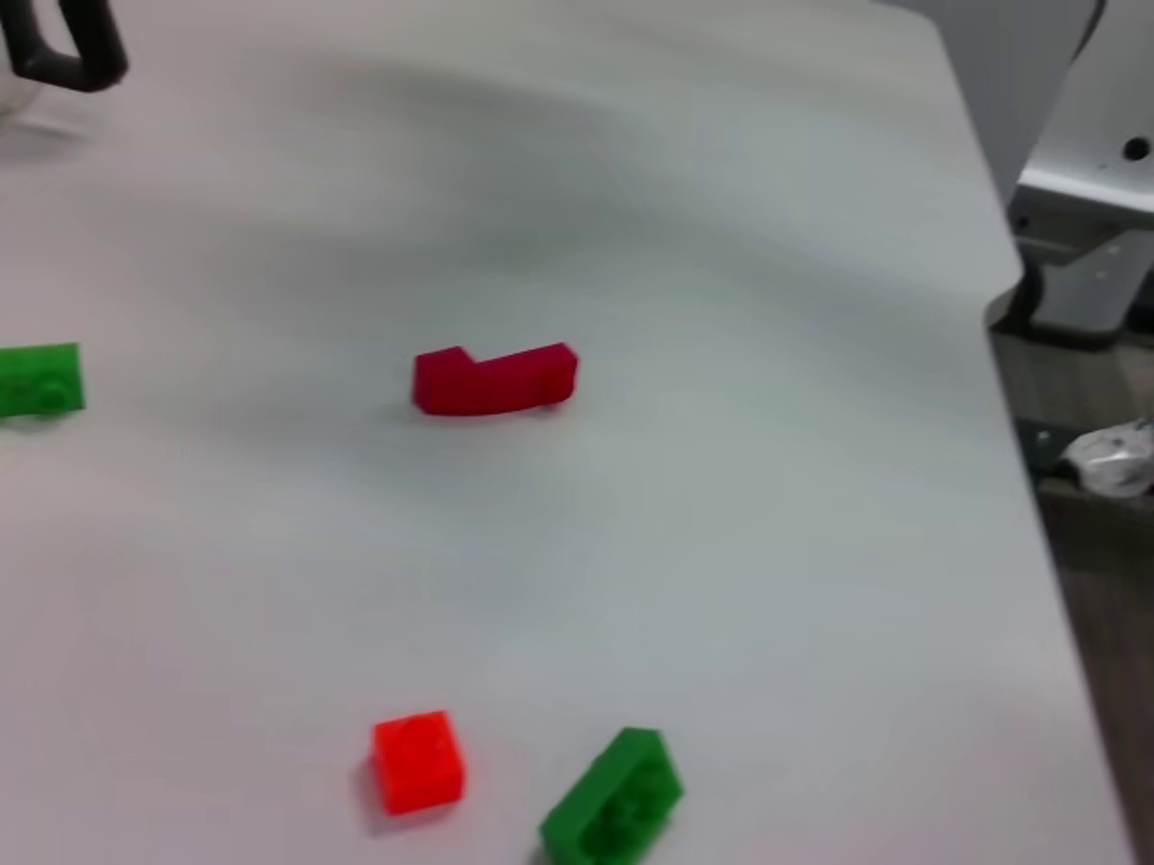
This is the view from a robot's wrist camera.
Which has the lower depth value, the red block at [419, 764] or the green block at [42, 382]?
(A) the green block (B) the red block
B
To grasp the red block at [419, 764], what opening width is needed?
(A) 1.7 cm (B) 2.9 cm (C) 5.0 cm
A
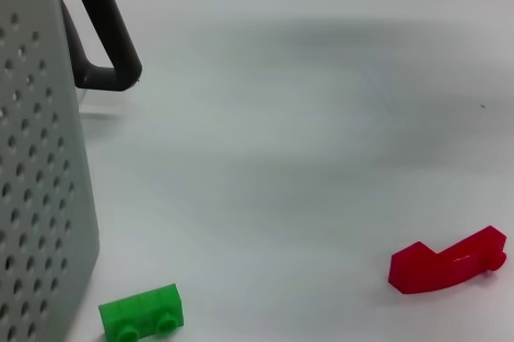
To grasp the green block at [135, 318], what opening width is needed?
(A) 1.7 cm (B) 2.7 cm
A
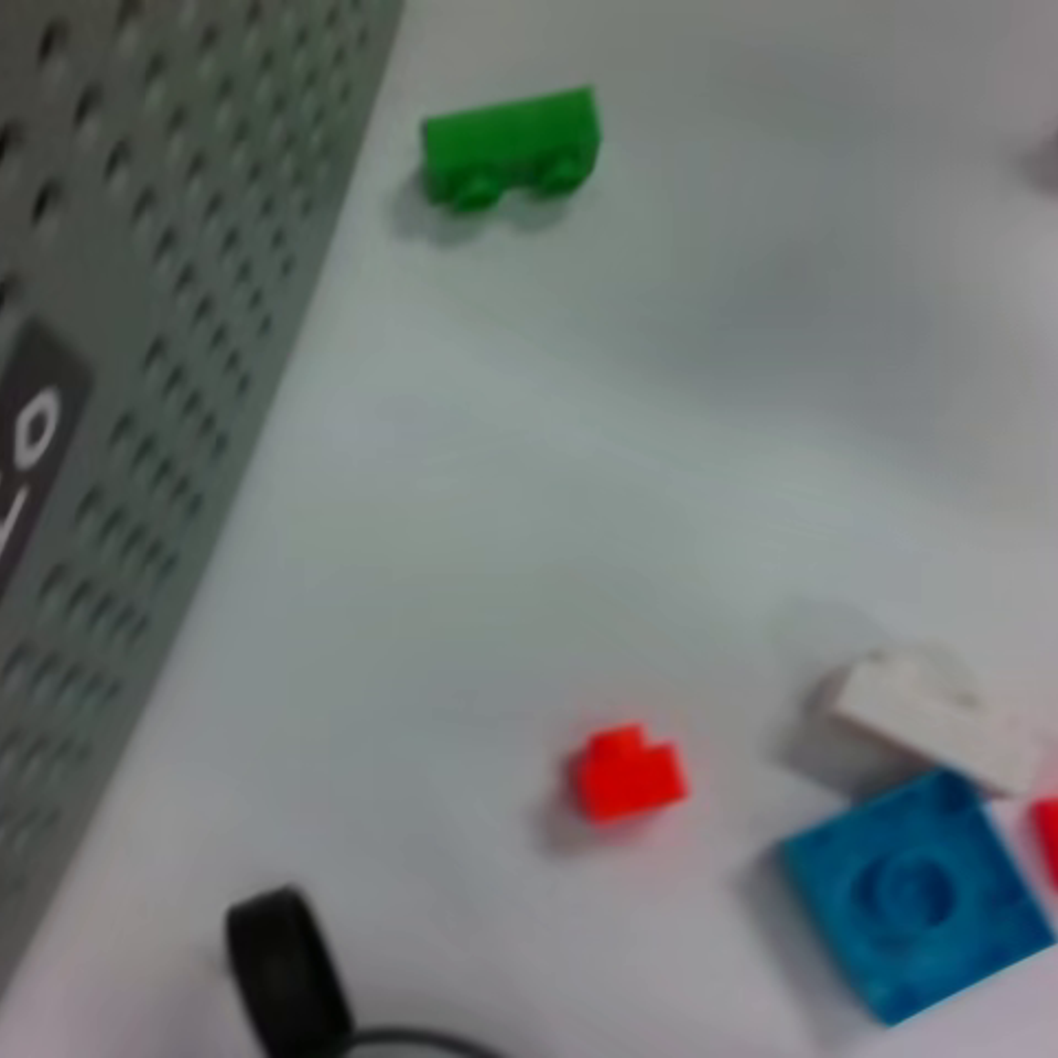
To grasp the blue block at [920, 902], what opening width is needed?
(A) 3.1 cm (B) 0.7 cm (C) 0.4 cm (D) 1.5 cm
A
